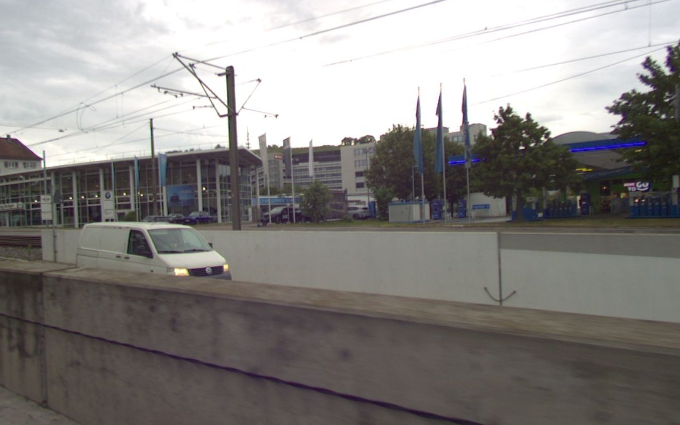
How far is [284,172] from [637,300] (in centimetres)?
4309

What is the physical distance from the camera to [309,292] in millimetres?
14162

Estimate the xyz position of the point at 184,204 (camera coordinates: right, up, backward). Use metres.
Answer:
(-20.35, 1.08, -68.44)

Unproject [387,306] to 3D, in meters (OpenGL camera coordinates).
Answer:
(1.07, -2.13, -12.75)

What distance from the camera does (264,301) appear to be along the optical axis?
45.0 ft

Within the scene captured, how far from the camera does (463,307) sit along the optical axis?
11.8m

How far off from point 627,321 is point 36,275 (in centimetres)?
1814

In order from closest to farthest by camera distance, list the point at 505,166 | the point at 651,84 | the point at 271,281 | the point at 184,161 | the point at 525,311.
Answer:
the point at 525,311
the point at 271,281
the point at 651,84
the point at 505,166
the point at 184,161

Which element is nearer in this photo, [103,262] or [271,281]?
[103,262]

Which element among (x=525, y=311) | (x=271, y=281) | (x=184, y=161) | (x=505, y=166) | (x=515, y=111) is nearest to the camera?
(x=525, y=311)

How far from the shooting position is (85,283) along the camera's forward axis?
1353 cm

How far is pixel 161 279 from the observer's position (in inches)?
500

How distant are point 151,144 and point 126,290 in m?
45.9

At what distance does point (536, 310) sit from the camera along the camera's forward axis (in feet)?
36.0

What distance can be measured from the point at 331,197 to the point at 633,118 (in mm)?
26442

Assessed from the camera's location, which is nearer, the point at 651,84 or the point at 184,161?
the point at 651,84

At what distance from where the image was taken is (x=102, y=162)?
69889mm

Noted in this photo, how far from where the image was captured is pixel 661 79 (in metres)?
31.4

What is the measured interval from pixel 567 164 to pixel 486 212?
37.4 metres

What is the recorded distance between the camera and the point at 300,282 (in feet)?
47.1

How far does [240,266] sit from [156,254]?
319 centimetres

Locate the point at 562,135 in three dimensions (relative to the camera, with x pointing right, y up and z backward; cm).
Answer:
(1546, 531, -3992)

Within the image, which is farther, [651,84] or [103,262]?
[651,84]
